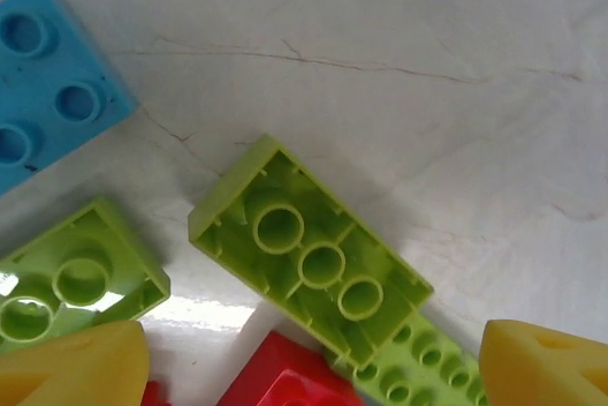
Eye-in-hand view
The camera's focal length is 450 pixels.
Question: For a student exercise: find the displacement, in the gripper frame, from the fingertips to the lime green brick located at (268, 223). (Unit: cm) No need to be exact.
Answer: Left 1 cm; up 1 cm; forward 3 cm

Question: Where does the small blue brick located at (33, 91) lie vertically with respect to the gripper's line of approach, according to the wrist camera in cm? No need to be exact.
Answer: Up 5 cm

Question: Sideways distance, fingertips to the small blue brick located at (33, 91) in cm? No need to be exact.
Answer: Left 6 cm

